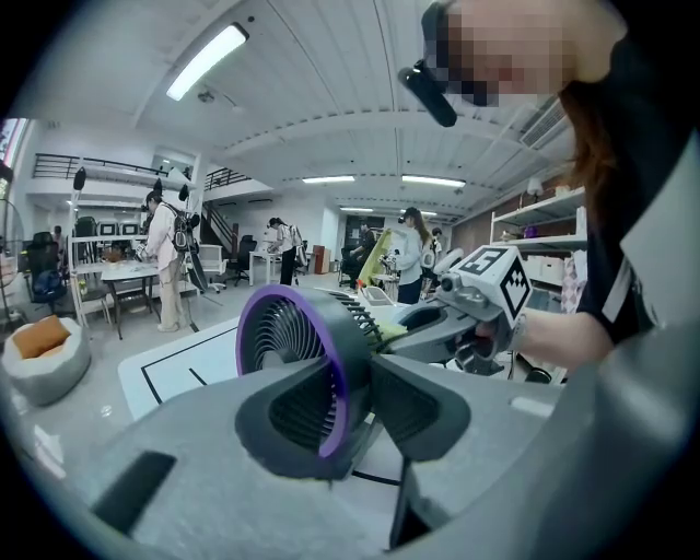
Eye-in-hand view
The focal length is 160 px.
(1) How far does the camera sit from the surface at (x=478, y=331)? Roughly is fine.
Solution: about 14 centimeters
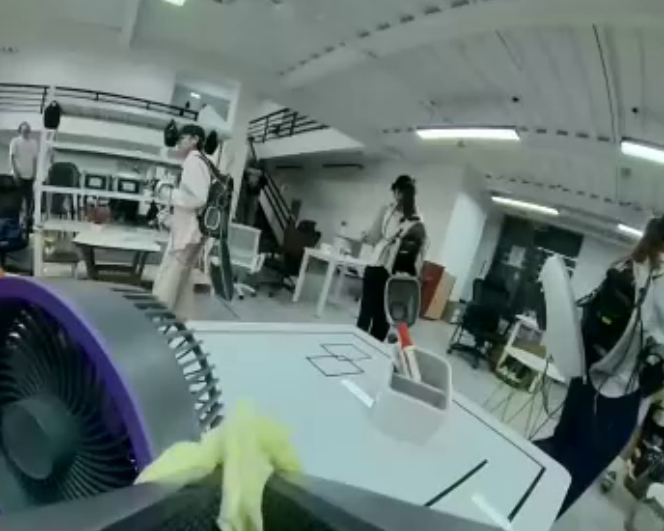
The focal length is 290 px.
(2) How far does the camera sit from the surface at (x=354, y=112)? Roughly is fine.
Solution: about 431 centimeters
